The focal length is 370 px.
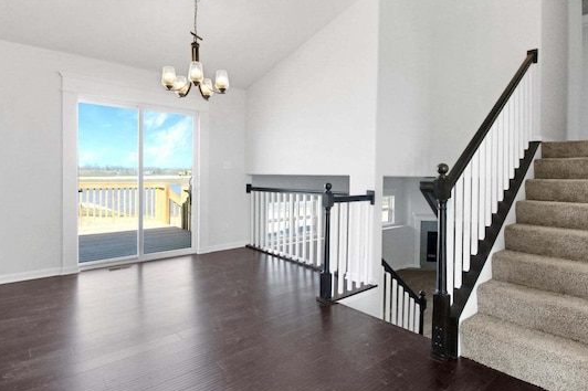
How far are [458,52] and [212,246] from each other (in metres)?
4.21

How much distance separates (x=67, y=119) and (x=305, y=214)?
303cm

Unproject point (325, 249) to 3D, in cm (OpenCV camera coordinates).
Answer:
(29, 51, 354)

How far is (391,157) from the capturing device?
424 cm

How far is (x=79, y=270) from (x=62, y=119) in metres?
1.77

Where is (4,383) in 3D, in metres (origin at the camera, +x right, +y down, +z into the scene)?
(-1.71, 1.11, 2.14)

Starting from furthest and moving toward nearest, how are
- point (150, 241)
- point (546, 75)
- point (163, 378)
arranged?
point (150, 241)
point (546, 75)
point (163, 378)

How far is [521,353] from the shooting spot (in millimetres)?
2268

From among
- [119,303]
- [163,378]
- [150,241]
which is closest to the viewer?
[163,378]

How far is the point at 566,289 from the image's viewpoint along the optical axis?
2.51 m

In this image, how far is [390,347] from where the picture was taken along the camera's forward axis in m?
2.65

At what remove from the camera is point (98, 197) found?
4720mm

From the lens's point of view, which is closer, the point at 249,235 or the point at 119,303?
the point at 119,303

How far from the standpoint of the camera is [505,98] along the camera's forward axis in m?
3.03

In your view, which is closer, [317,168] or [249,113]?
[317,168]

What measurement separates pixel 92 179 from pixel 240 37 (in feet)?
8.42

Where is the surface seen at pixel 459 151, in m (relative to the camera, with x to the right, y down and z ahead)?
(2.04, -0.54, 4.65)

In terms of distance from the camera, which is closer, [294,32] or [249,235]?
[294,32]

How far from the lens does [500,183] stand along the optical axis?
3080 mm

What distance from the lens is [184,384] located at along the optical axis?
2186mm

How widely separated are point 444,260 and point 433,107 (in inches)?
111

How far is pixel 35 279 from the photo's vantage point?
13.1 feet

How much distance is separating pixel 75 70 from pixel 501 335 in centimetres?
482
